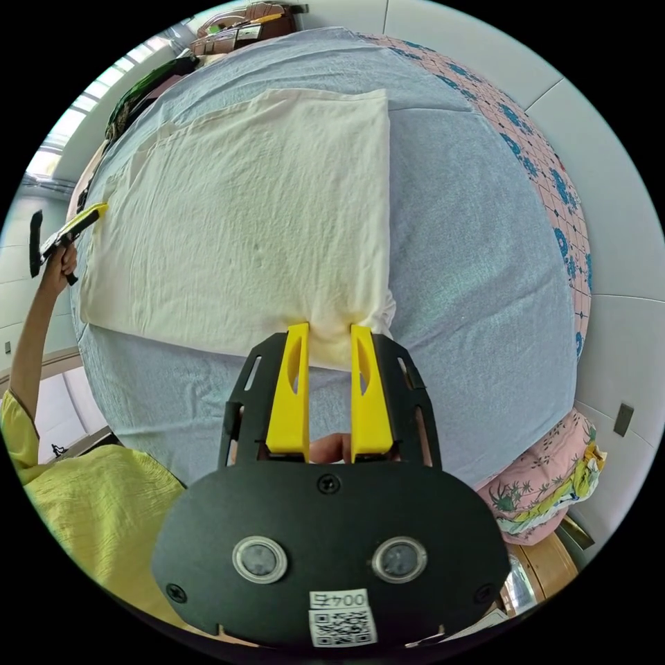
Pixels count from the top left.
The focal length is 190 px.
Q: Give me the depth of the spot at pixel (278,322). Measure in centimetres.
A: Its depth is about 21.2 cm.
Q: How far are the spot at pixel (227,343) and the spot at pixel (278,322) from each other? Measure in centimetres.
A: I get 7.7 cm.
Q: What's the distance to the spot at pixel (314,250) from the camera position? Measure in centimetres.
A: Maybe 19.6 cm.
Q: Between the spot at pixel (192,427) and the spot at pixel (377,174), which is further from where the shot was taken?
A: the spot at pixel (192,427)
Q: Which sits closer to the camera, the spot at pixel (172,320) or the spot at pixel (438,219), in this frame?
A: The spot at pixel (438,219).
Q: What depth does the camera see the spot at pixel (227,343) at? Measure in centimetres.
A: Looks like 22.5 cm.
